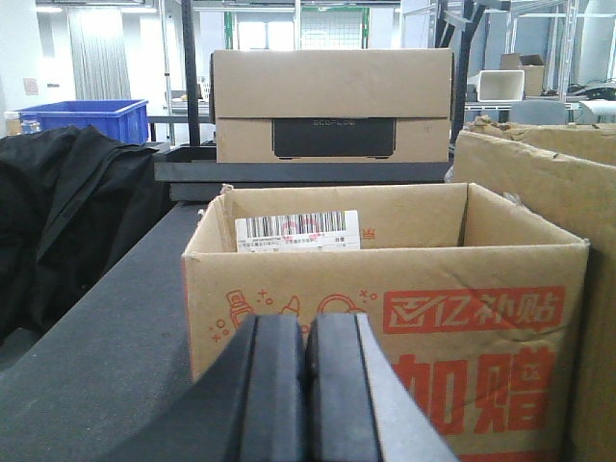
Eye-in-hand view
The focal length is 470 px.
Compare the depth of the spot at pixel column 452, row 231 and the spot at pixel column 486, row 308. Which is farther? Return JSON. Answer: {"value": "spot at pixel column 452, row 231"}
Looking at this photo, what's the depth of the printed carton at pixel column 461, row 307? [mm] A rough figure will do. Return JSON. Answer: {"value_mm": 248}
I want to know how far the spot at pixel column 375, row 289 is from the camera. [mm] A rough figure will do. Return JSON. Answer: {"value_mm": 245}
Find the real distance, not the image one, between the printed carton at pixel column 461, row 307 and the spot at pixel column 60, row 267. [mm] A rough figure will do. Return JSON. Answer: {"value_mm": 1027}
